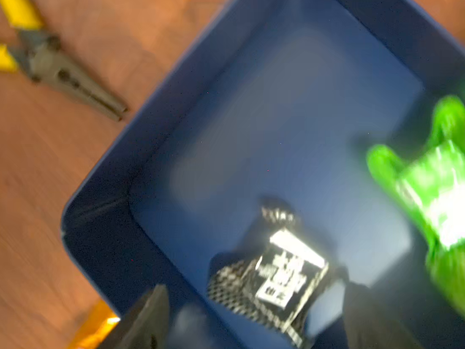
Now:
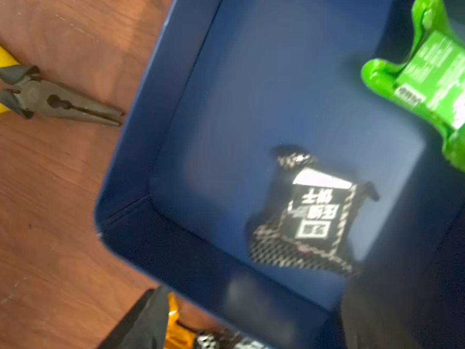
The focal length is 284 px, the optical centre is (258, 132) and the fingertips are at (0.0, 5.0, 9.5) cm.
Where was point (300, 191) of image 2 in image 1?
[273, 249]
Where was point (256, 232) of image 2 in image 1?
[220, 272]
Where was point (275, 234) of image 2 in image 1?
[237, 281]
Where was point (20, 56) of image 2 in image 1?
[46, 20]
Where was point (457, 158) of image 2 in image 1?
[438, 273]
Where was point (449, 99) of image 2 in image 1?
[445, 213]
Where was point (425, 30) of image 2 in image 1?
[442, 134]
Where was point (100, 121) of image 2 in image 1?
[103, 110]
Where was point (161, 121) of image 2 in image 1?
[161, 131]
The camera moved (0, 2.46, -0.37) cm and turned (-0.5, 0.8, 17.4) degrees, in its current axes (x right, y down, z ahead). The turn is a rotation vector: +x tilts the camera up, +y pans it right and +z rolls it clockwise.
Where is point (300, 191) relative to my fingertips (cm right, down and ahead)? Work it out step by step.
Match in image 1: (273, 249)
Lens distortion: small
With the camera's turn undone = (273, 249) rotated by (0.5, -0.8, -17.4) degrees = (303, 237)
Disparity in y = 237 − 191 = 46 px
Pixels from centre = 237 − 132 = 105 px
Depth = (focal length × move down − pixels from centre × move ahead) / disparity = (284 × 2.46 − 105 × (-0.37)) / 46 = (698.64 − (-38.85)) / 46 = 737.49 / 46 = 16.0 cm
Right of the camera ≈ 2.3 cm
Down from the camera ≈ 3.1 cm
From the fingertips = (right, down, depth) − fingertips = (2.3, 3.1, 16.0) − (0.0, 5.0, 9.5) = (2.3, -1.9, 6.5) cm
If I closed now, would that point be between the fingertips? no
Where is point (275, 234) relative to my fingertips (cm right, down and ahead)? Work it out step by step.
Match in image 1: (237, 281)
Lens distortion: small
With the camera's turn undone = (237, 281) rotated by (0.5, -0.8, -17.4) degrees = (278, 278)
Disparity in y = 278 − 234 = 44 px
Pixels from centre = 278 − 132 = 146 px
Depth = (focal length × move down − pixels from centre × move ahead) / disparity = (284 × 2.46 − 146 × (-0.37)) / 44 = (698.64 − (-54.02)) / 44 = 752.66 / 44 = 17.1 cm
Right of the camera ≈ 1.0 cm
Down from the camera ≈ 5.7 cm
From the fingertips = (right, down, depth) − fingertips = (1.0, 5.7, 17.1) − (0.0, 5.0, 9.5) = (1.0, 0.7, 7.6) cm
If I closed now, would that point be between the fingertips? no
